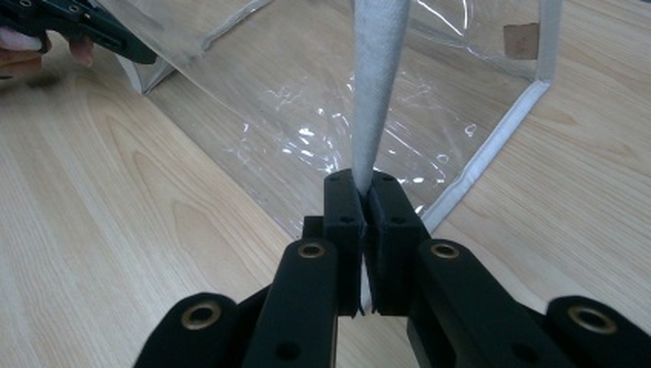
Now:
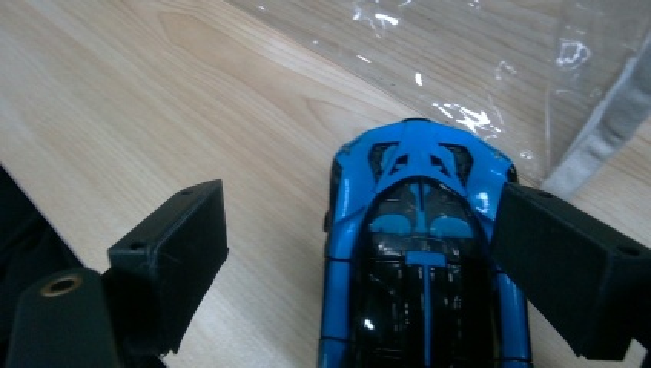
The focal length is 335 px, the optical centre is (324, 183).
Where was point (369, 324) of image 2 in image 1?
out of view
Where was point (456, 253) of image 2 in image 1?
out of view
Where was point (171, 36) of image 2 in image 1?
[180, 235]
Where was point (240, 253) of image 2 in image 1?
out of view
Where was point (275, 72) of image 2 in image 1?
hidden
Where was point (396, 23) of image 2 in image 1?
hidden
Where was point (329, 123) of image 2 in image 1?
out of view
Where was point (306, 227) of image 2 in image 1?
out of view
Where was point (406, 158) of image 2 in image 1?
out of view
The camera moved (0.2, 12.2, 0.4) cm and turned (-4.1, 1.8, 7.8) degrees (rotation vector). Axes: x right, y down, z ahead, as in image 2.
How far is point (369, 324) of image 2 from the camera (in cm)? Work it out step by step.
Match in image 1: out of view, so can't triangulate
Depth ≈ 10.0 cm
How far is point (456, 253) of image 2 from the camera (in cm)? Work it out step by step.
Match in image 1: out of view, so can't triangulate
Depth ≈ 10.4 cm
